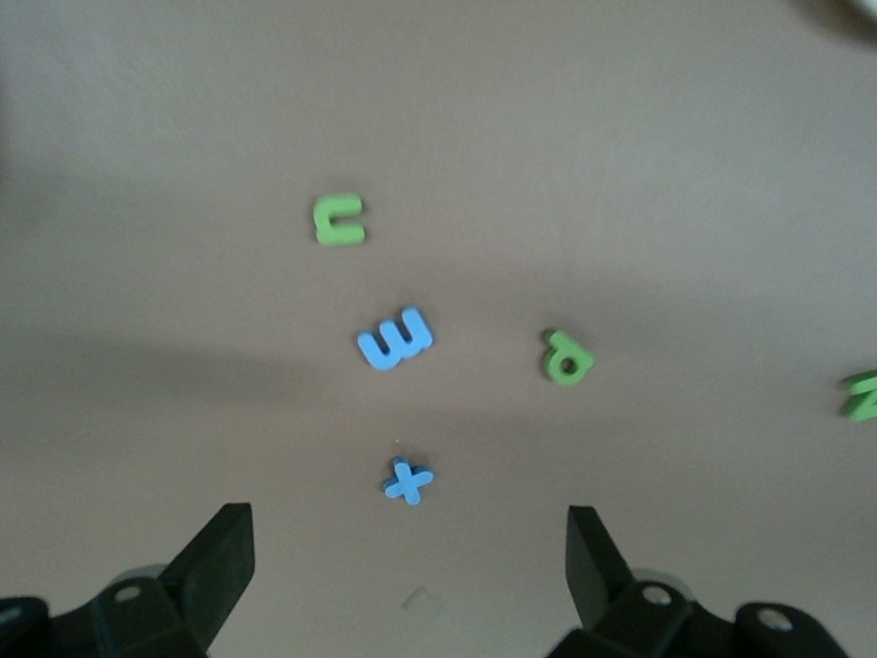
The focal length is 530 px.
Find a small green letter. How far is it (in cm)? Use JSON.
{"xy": [567, 362], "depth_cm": 31.2}
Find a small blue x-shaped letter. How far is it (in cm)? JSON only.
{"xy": [409, 479], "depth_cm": 31.0}
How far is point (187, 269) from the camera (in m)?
0.267
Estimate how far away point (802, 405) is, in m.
0.348
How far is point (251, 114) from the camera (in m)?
0.253
